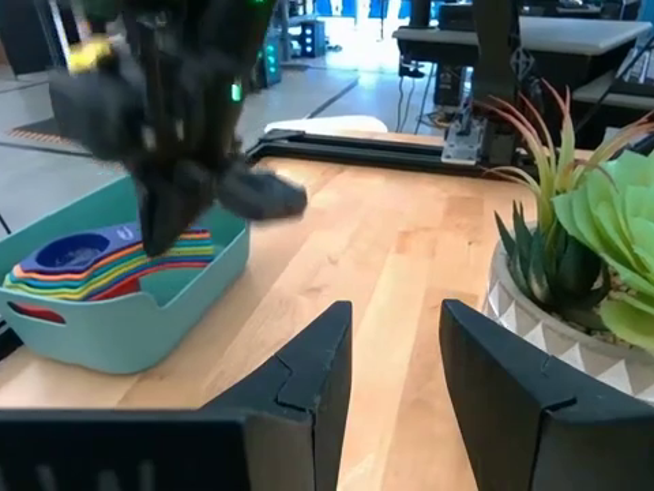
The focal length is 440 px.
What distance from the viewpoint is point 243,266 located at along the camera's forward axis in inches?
16.89

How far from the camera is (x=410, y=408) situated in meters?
0.293

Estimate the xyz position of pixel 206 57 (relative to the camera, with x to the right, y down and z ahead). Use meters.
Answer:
(-0.068, -0.106, 0.256)

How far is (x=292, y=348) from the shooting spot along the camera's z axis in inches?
3.11

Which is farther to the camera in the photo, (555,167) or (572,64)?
(572,64)

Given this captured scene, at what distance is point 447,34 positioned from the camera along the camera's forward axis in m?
0.925

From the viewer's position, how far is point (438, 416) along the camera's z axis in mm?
286

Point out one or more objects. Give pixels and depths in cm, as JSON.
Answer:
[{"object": "cups", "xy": [91, 259], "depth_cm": 32.6}, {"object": "basket", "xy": [123, 328], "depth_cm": 29.7}]

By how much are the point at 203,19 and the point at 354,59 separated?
521.4 centimetres

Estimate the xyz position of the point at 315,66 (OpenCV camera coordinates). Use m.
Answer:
(-0.125, -2.093, 5.196)

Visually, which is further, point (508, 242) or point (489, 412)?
point (508, 242)

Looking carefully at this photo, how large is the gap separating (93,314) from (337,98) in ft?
13.080

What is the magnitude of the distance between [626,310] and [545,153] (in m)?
0.096

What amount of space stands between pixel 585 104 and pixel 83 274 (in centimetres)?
83.9

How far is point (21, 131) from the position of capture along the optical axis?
356.7 centimetres

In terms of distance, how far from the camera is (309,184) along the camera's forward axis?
2.029ft

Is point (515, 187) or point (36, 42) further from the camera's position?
point (36, 42)

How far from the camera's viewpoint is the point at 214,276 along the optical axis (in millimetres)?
374
